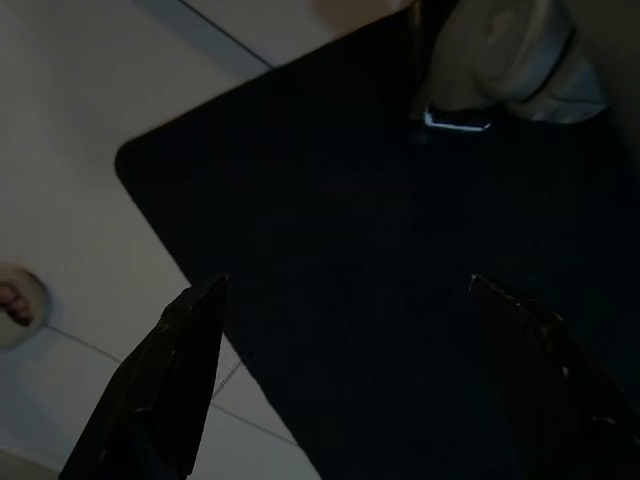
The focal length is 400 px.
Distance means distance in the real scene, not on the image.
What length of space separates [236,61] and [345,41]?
124 mm

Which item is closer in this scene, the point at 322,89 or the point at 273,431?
the point at 322,89

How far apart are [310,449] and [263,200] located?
39.8 centimetres

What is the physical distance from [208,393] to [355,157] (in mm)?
406

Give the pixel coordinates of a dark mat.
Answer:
(380,251)

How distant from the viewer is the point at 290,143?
46.8cm

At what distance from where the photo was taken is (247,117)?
46.0cm

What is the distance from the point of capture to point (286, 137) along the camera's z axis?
46.6 cm

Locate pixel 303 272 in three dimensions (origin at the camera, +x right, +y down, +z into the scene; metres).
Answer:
(-0.022, 0.041, 0.516)

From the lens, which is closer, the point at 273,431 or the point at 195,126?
the point at 195,126

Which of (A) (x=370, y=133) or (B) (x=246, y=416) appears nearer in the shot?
(A) (x=370, y=133)

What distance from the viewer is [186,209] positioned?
1.615 ft

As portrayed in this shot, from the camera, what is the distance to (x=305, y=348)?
0.554 metres

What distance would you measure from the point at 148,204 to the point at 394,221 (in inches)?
11.95

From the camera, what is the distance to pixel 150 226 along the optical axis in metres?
0.499

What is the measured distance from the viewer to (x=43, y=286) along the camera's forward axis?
0.525 meters

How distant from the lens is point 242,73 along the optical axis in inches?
17.89

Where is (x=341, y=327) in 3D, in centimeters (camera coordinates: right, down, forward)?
(2.8, 11.8, 54.2)
